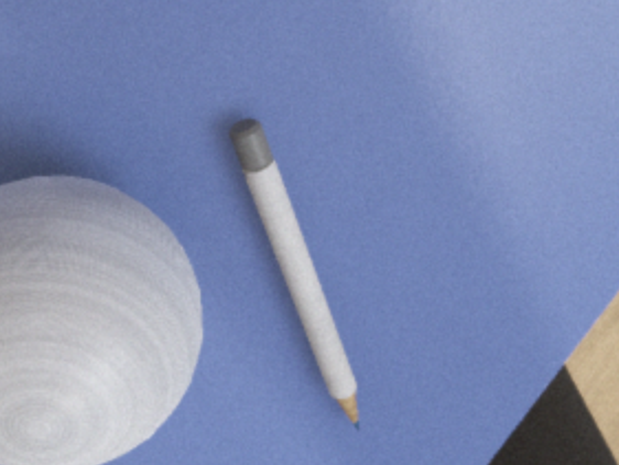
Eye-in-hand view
[request] For this image, determine the depth of the ball @ column 51, row 325. A rough figure will do. Use a full sentence.
[reply] The estimated depth of the ball @ column 51, row 325 from the camera is 168 mm.
[request] If I'm looking through this camera, how far away is point column 340, row 192? A rough figure will do. Use a full sentence.
[reply] In this image, the depth of point column 340, row 192 is roughly 230 mm.
[request] What is the Euclidean distance between point column 516, row 5 and the pen @ column 294, row 261? A rough figure will do. Use a full sentence.
[reply] The pen @ column 294, row 261 lies at a distance from point column 516, row 5 of about 80 mm.
